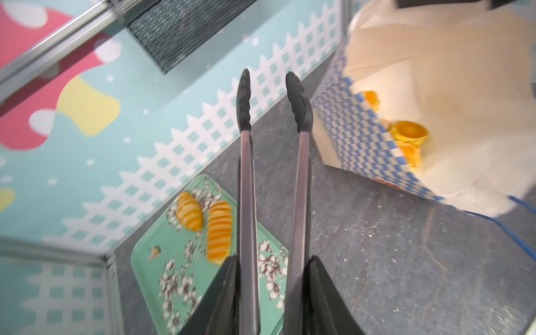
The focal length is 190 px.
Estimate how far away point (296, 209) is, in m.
0.096
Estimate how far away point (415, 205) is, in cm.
39.6
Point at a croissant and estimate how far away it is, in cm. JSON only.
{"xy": [188, 208], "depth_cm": 52.8}
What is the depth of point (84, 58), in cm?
39.1
